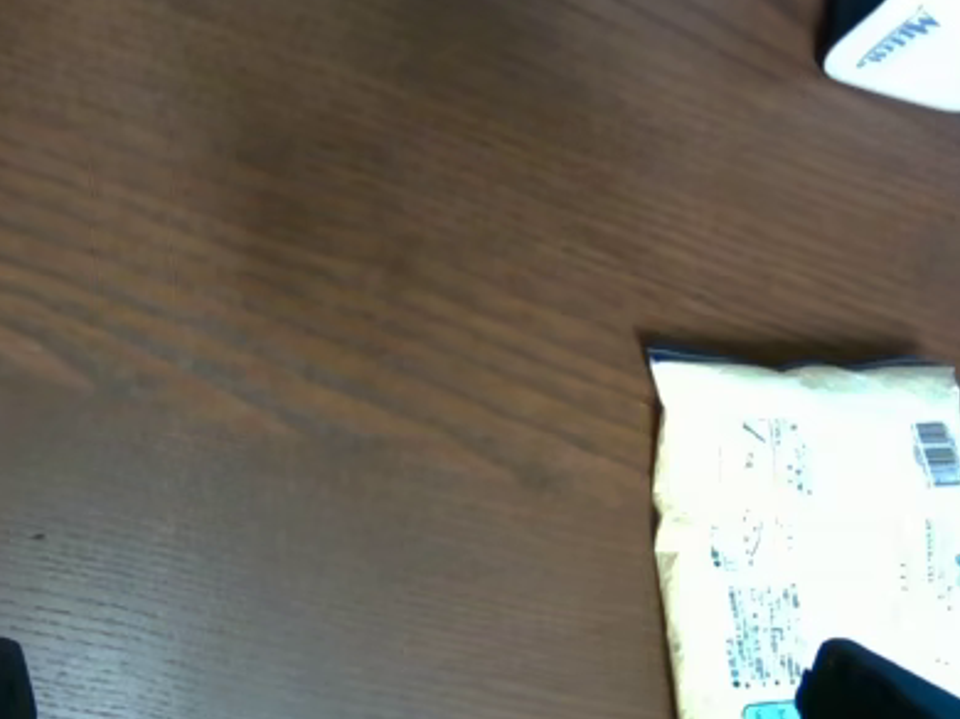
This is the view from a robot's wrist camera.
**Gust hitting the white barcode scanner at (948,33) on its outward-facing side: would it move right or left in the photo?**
left

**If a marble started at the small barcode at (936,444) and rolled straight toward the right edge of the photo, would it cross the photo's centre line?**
no

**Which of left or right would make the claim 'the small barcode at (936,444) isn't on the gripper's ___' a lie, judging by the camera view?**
right

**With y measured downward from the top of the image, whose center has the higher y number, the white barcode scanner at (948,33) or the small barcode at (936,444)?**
the small barcode

